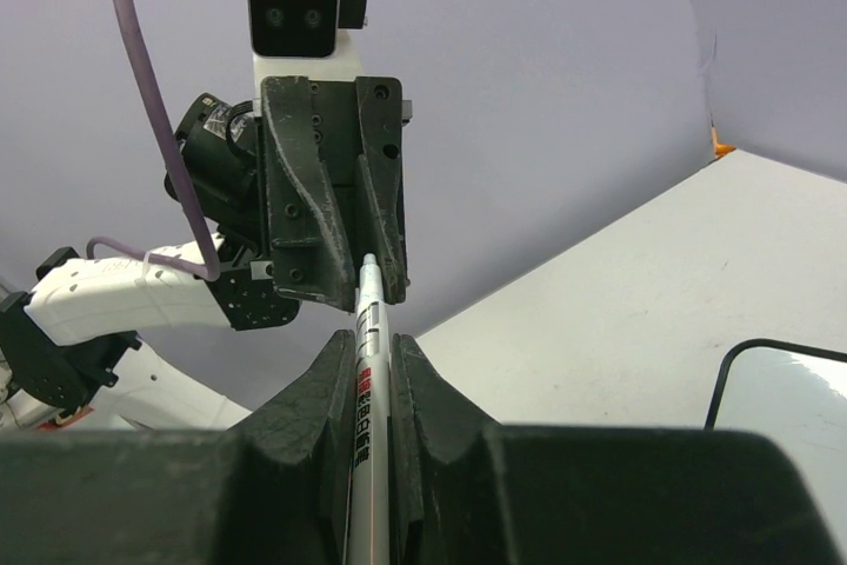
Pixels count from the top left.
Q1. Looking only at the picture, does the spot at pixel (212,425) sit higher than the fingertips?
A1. no

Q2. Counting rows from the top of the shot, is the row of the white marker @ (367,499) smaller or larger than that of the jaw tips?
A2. larger

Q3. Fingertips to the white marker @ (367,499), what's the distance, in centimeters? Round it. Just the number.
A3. 6

